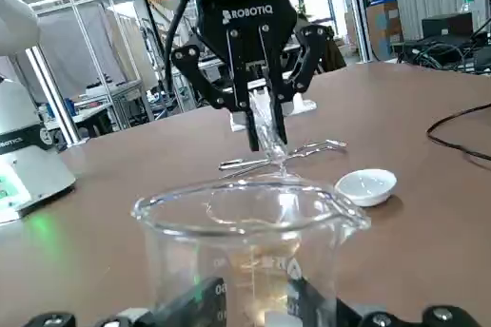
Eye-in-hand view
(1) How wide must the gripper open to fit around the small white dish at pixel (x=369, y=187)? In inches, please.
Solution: approx. 2.6 inches
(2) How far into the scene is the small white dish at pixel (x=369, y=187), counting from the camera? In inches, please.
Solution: approx. 16.4 inches
